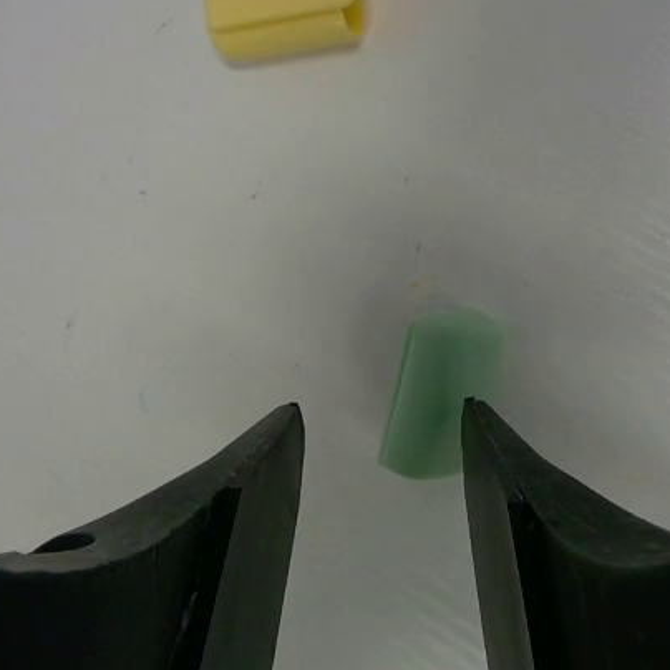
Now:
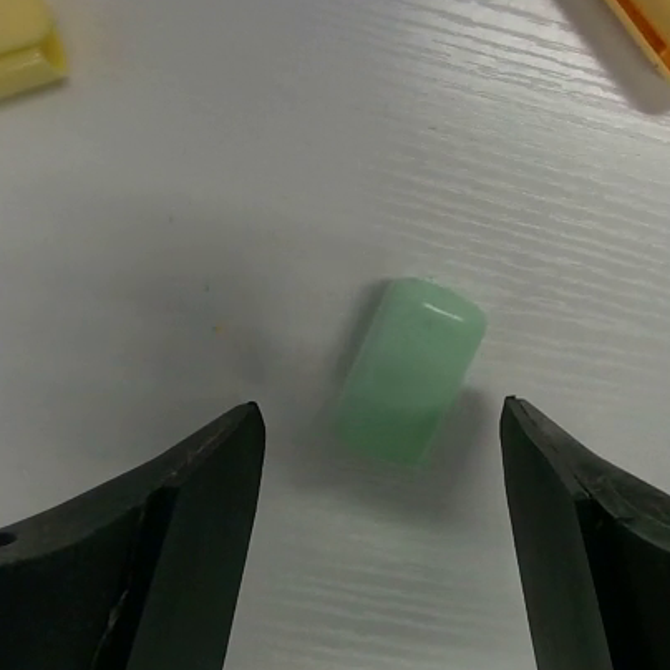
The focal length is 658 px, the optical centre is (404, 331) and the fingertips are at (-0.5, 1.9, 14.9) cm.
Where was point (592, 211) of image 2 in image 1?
out of view
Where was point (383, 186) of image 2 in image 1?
[605, 195]
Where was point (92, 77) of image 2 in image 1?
[379, 45]
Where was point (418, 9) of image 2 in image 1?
out of view
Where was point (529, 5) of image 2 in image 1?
out of view
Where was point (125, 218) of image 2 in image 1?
[369, 172]
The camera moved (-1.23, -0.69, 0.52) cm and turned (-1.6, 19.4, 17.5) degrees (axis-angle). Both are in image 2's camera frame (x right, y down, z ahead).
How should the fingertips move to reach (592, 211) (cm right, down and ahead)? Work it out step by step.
Same point in image 1: out of view, so can't triangulate
Depth ≈ 15.0 cm
Right of the camera = (x - centre x) × depth / focal length = (592 - 404) × 15.0 / 658 = 4.3 cm
Down from the camera = (y - centre y) × depth / focal length = (211 - 331) × 15.0 / 658 = -2.7 cm
Offset = (right, down, depth) - fingertips = (4.3, -2.7, 15.0) - (-0.5, 1.9, 14.9) = (4.8, -4.6, 0.1) cm
Would closing now pinch that exact spot? no
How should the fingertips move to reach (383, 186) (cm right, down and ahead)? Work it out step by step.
Same point in image 1: (605, 195)
Lens distortion: small
Corrected for the turn = (605, 195) rotated by (1.6, -19.4, -17.5) degrees = (329, 161)
Parallax in x = 329 - 383 = -54 px
Pixels from centre = 329 - 404 = -75 px
Depth = (focal length × move right - pixels from centre × move ahead) / parallax = (658 × (-1.23) - (-75) × 0.52) / (-54) = (-809.34 - (-39)) / (-54) = -770.34 / (-54) = 14.3 cm
Right of the camera = (x - centre x) × depth / focal length = (383 - 404) × 14.3 / 658 = -0.5 cm
Down from the camera = (y - centre y) × depth / focal length = (186 - 331) × 14.3 / 658 = -3.2 cm
Offset = (right, down, depth) - fingertips = (-0.5, -3.2, 14.3) - (-0.5, 1.9, 14.9) = (0.0, -5.1, -0.6) cm
Would closing now pinch that exact spot? no
